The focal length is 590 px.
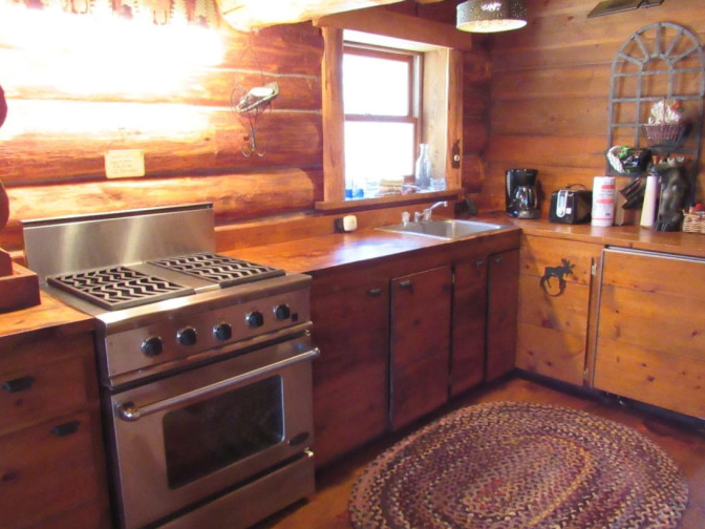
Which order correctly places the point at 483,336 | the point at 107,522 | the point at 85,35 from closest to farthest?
the point at 107,522
the point at 85,35
the point at 483,336

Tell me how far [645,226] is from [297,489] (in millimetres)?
2212

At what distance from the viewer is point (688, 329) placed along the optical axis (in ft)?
8.49

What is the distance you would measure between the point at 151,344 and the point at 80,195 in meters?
0.77

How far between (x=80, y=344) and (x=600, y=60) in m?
2.99

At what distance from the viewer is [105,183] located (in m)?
2.18

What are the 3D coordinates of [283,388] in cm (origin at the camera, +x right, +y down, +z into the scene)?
(-23, 42, 203)

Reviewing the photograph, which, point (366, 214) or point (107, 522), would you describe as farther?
point (366, 214)

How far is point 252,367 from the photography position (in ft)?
6.26

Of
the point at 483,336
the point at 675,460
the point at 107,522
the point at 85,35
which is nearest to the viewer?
the point at 107,522

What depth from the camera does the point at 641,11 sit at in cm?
304

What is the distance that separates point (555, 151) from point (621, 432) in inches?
66.1

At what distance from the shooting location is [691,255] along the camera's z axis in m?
2.54

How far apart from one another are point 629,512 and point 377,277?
1.26m

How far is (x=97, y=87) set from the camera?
6.91ft

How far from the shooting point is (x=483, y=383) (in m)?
3.11

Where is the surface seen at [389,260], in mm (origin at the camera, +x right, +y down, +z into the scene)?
(153, -15, 2424)

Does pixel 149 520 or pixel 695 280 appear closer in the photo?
pixel 149 520

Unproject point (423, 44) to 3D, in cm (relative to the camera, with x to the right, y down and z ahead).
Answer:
(39, -122, 328)

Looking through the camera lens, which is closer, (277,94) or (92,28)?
(92,28)

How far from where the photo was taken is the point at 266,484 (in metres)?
2.04

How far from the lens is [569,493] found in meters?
2.19

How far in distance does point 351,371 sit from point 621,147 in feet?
6.34
